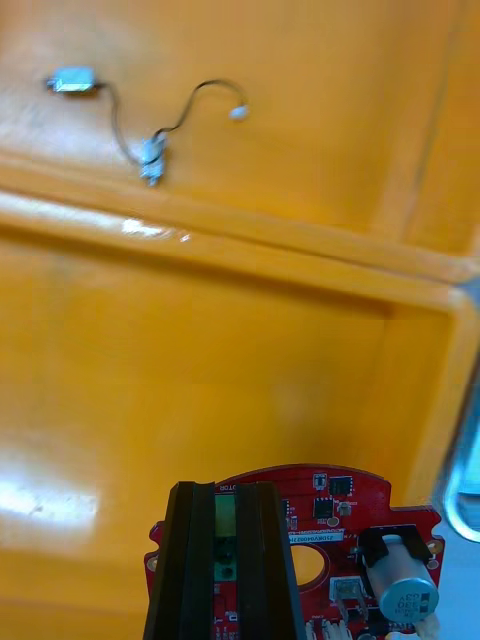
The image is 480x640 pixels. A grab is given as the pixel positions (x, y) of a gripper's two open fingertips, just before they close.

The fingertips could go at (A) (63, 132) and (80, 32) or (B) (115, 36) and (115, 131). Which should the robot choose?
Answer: A

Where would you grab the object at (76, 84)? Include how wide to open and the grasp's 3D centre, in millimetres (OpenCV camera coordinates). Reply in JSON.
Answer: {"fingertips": [[70, 53], [75, 113]], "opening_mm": 34, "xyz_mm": [-95, -136, 234]}

